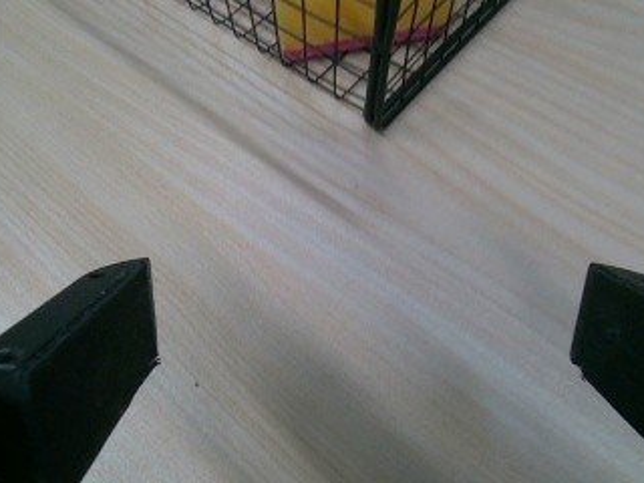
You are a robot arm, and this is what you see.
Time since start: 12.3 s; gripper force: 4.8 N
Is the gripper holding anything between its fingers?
No, the space between the fingers is empty.
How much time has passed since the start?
12.3 s
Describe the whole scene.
A pale surface with a streaky wood-grain look fills most of the view. At the top is the corner of a dark wire mesh basket with something yellow and pinkish-red inside. Two black gripper fingers reach in from the lower left and right edges.
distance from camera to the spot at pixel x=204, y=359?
5.2 inches
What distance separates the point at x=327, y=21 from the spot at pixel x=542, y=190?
4.0 inches
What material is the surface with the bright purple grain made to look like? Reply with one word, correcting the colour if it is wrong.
Beige
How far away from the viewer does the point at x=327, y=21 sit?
6.5 inches
